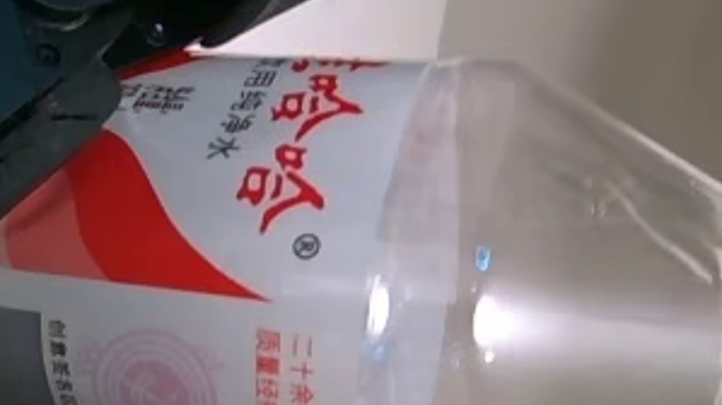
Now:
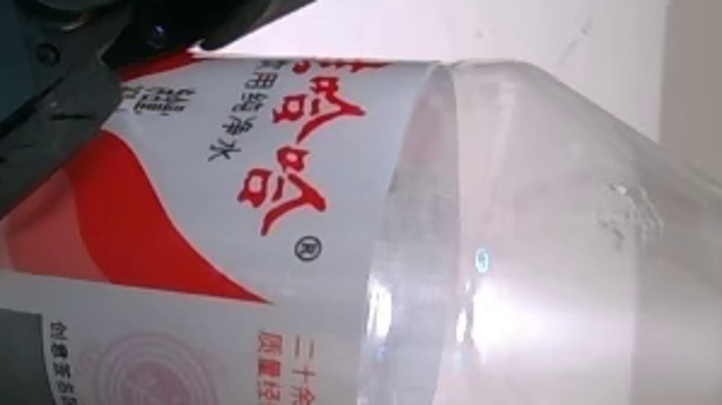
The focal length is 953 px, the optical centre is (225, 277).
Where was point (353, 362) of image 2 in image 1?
moved
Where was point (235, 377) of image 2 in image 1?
moved
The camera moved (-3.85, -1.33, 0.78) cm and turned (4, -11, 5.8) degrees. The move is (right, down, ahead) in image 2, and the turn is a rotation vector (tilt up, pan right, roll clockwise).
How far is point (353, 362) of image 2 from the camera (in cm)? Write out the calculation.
Same point in image 1: it moved, so can't triangulate
Estimated depth ~ 8.4 cm
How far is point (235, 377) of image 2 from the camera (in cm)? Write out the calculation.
Same point in image 1: it moved, so can't triangulate
Estimated depth ~ 8.9 cm
